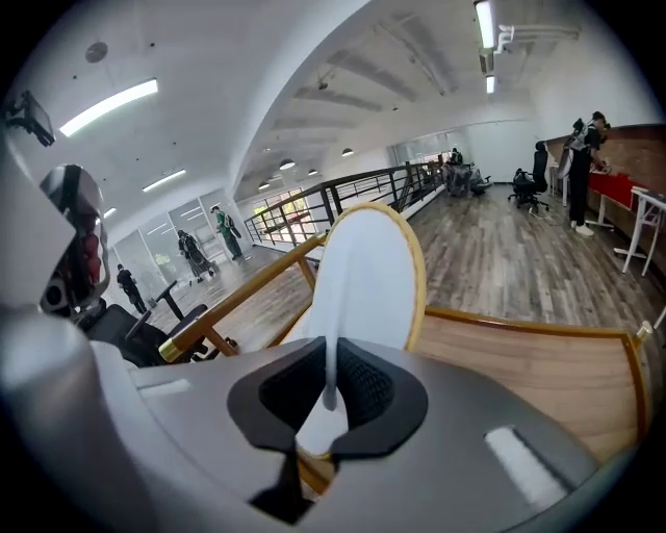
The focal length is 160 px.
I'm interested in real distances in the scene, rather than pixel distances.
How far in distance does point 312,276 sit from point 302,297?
133.1 centimetres

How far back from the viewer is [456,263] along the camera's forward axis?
4.169 feet

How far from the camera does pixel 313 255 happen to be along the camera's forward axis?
2312 millimetres

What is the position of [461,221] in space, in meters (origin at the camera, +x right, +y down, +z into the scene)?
(2.027, -0.606, 2.032)

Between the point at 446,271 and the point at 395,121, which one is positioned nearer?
the point at 446,271

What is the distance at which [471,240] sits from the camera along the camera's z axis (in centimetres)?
148.6

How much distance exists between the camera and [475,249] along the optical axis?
52.81 inches

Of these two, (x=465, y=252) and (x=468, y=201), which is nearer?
(x=465, y=252)

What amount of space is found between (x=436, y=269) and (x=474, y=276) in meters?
0.343

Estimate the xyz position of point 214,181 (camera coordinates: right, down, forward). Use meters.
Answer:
(-3.670, -2.431, 3.914)

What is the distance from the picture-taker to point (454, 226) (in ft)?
6.430

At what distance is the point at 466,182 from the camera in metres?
2.956

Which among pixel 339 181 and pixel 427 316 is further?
pixel 339 181

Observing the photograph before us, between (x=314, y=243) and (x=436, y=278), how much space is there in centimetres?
128.1

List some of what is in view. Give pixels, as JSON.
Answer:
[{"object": "table", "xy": [520, 359]}]

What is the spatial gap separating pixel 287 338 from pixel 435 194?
509.6 centimetres

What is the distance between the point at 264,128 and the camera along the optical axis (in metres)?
1.805

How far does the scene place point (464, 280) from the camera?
1062 millimetres
